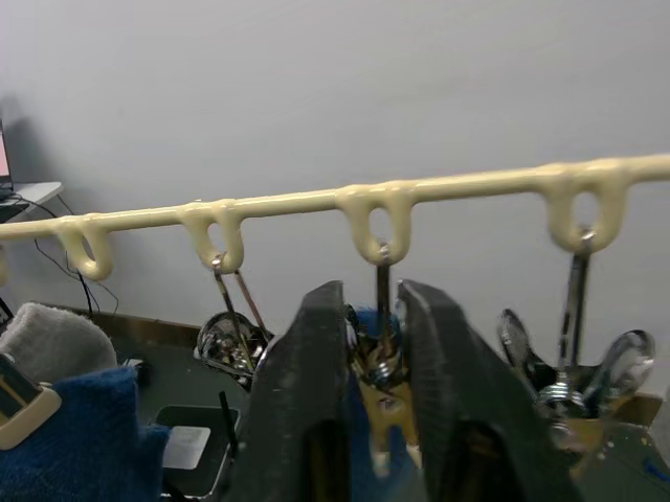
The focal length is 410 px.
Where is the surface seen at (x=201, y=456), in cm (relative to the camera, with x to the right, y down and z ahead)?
(-30.4, 46.6, 91.5)

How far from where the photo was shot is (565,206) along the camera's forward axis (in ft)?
0.32

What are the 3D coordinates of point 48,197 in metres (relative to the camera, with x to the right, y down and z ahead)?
(-0.647, -0.118, 0.911)

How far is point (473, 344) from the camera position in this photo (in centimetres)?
7.3

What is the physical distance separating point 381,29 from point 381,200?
0.68 meters

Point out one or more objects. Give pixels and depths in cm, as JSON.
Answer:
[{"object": "clip", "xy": [380, 361], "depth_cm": 9.8}]

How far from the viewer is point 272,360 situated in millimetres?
69

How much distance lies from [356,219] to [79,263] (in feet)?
0.28

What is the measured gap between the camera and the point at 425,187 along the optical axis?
10.2cm

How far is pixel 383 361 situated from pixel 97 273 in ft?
0.29

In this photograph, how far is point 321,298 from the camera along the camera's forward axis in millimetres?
87

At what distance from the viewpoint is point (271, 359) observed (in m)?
0.07

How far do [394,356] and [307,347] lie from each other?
0.03 meters

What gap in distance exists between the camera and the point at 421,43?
67.3cm

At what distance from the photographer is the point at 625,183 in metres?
0.09
